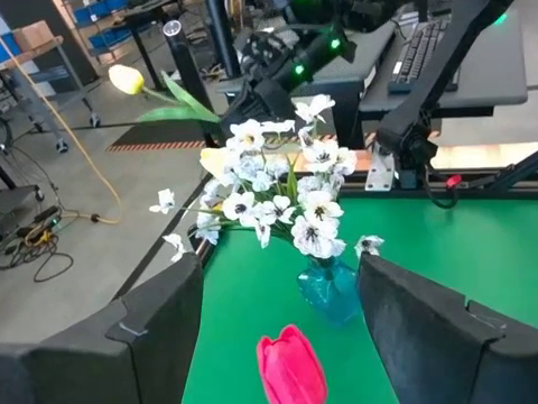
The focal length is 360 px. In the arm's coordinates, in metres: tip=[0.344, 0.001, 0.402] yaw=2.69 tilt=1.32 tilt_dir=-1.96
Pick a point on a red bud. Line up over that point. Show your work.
Red bud: at (288, 365)
Where the gripper would land: below the picture
Gap right in the picture ≈ -0.013 m
Gap up in the picture ≈ 0.022 m
Picture right, in the arm's axes = (cos(yaw), sin(yaw)) = (cos(2.69), sin(2.69)) = (-0.900, 0.436)
Picture up, in the arm's axes = (-sin(yaw), cos(yaw)) = (-0.436, -0.900)
Move = gap right * picture right + gap up * picture up = -0.013 * (-0.900, 0.436) + 0.022 * (-0.436, -0.900) = (0.002, -0.025) m
Target = tip + move = (0.344, 0.001) + (0.002, -0.025) = (0.346, -0.024) m
Length of the move = sqrt(0.002^2 + (-0.025)^2) = 0.025 m
Lined up before the move (within 0.02 m)? 0.025 >= 0.02, so no
